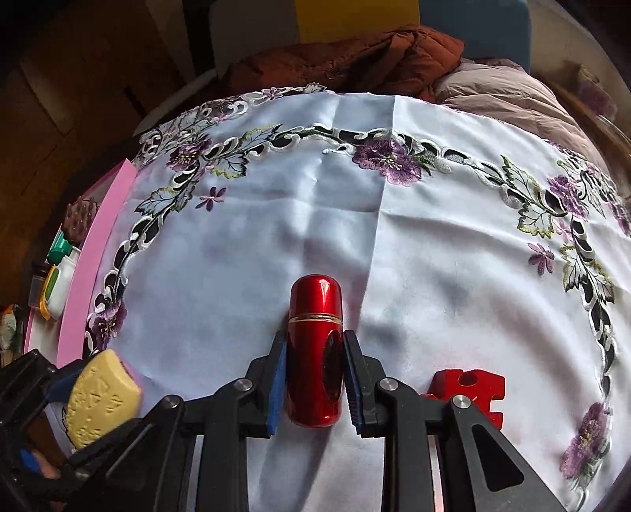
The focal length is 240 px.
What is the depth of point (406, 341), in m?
0.115
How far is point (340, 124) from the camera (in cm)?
20.5
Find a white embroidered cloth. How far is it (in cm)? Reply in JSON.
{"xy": [454, 228], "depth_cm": 13.8}
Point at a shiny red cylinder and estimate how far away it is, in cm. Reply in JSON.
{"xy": [314, 349], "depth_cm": 10.0}
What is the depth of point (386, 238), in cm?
14.2
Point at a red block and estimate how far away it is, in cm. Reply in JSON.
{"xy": [480, 386], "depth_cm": 8.6}
